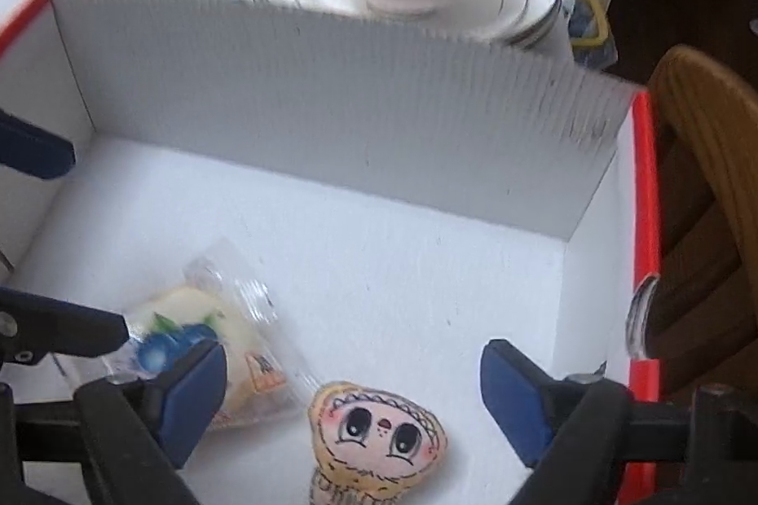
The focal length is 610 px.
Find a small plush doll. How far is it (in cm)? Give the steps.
Position in the image: (376, 442)
Edges: (313, 451), (446, 449)
Size in the image = √((446 - 313)² + (451 - 449)²) = 133 px
Physical size ≈ 4.9 cm
Distance = focal length · physical size / size in the image = 610 · 4.9 / 133 = 22.5 cm
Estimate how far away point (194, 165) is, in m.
0.32
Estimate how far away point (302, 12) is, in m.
0.24
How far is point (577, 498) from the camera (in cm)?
6.1
